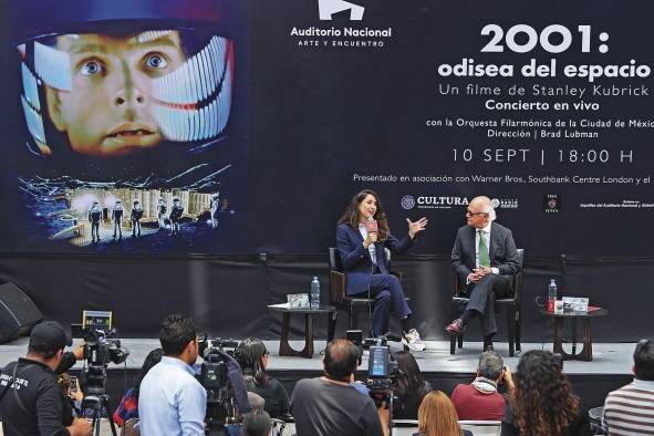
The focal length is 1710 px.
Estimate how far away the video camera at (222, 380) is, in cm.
699.8
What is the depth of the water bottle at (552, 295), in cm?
1284.6
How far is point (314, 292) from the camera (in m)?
12.901
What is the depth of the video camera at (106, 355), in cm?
792.9
